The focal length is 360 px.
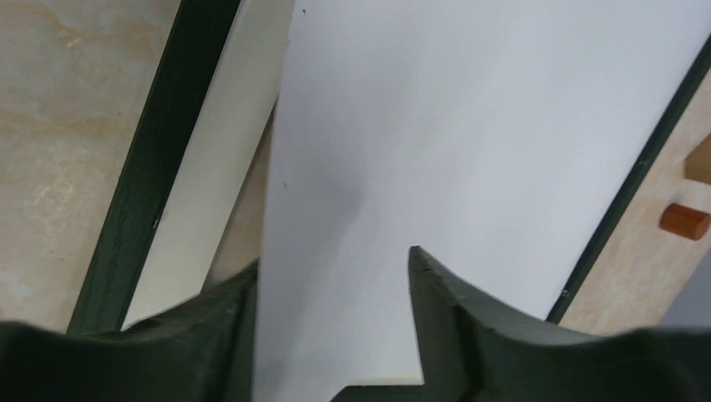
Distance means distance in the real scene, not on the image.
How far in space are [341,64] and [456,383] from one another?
0.127 m

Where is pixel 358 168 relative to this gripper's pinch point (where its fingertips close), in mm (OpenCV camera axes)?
(5, -37, 24)

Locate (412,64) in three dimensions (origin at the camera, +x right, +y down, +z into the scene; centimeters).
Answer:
(2.6, -6.5, 16.9)

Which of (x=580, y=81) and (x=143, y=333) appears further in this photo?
(x=580, y=81)

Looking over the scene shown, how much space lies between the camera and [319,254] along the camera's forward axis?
17.8 cm

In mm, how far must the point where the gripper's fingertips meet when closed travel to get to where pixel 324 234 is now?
29

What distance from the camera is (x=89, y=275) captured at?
0.447 ft

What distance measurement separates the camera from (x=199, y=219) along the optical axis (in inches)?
6.14

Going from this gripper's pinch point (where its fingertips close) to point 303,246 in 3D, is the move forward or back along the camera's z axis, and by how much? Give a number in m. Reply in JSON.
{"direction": "forward", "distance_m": 0.023}

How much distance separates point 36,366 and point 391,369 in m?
0.229

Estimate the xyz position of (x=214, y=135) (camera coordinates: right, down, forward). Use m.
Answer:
(-0.057, -0.028, 0.147)

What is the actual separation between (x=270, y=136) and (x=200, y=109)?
0.030m

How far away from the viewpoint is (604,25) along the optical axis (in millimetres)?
227

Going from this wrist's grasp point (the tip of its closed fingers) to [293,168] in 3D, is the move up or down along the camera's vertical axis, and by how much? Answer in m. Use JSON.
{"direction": "up", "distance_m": 0.036}

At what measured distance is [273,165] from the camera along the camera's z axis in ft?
0.517

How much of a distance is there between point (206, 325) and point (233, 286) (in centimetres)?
2.6

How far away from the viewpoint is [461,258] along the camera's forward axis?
0.760 feet

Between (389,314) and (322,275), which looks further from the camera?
(389,314)

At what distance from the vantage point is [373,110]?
16.8 cm

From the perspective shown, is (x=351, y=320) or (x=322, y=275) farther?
(x=351, y=320)

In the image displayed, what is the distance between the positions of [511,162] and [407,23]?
0.110 m

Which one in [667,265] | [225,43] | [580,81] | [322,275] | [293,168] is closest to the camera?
[225,43]

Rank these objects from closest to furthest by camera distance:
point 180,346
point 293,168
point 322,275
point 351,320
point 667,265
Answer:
point 180,346 < point 293,168 < point 322,275 < point 351,320 < point 667,265

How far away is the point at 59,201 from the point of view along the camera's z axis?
13.1 cm

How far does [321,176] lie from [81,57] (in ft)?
0.315

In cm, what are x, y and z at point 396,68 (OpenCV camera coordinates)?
(1.8, -6.2, 16.6)

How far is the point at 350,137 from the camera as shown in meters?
0.167
